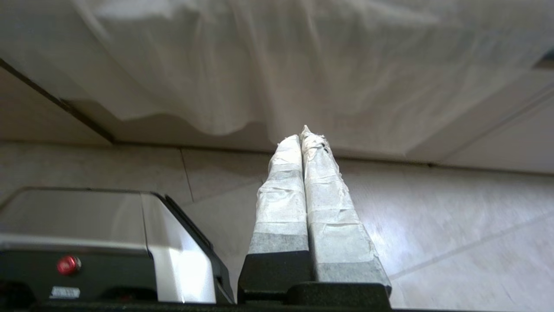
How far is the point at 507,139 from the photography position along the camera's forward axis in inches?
23.33

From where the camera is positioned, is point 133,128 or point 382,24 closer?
point 382,24

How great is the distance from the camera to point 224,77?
0.400 meters

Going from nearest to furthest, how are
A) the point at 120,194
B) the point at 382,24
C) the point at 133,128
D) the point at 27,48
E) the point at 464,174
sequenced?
the point at 382,24, the point at 27,48, the point at 120,194, the point at 133,128, the point at 464,174

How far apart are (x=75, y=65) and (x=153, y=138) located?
301 mm

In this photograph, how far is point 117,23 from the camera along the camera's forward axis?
336 millimetres

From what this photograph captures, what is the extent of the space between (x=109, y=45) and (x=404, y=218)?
2.315ft

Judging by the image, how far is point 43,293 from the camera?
1.411 feet

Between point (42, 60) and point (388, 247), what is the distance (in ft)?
2.517

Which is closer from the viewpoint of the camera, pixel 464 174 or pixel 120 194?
pixel 120 194

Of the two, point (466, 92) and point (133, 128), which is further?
point (133, 128)

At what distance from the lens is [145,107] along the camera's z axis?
1.560ft

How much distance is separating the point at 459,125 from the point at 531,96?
4.66 inches

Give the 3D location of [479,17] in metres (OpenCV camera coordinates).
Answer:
(0.235, -0.163, 0.324)

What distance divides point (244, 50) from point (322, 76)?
0.372ft

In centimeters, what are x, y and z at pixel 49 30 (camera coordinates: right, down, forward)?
(-28.8, -16.1, 35.0)

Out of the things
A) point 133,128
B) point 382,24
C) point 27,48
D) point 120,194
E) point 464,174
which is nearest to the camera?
point 382,24

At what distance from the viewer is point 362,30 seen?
13.31 inches

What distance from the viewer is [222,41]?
0.358 meters

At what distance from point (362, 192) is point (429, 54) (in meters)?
0.431

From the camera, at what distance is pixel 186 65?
38.2cm

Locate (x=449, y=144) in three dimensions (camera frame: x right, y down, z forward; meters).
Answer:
(0.389, -0.032, 0.634)

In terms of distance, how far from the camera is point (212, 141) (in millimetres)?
678
